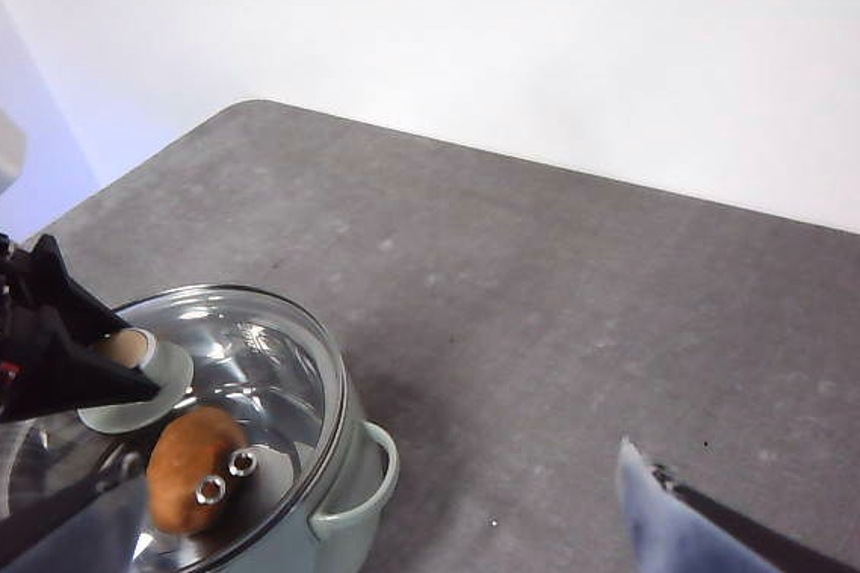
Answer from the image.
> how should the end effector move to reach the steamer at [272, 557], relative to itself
0.062 m left, 0.171 m down and 0.189 m forward
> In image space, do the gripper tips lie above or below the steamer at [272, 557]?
above
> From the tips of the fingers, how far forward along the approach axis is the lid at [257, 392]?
0.359 m
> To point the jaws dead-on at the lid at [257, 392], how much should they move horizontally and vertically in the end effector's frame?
0.100 m left and 0.153 m down
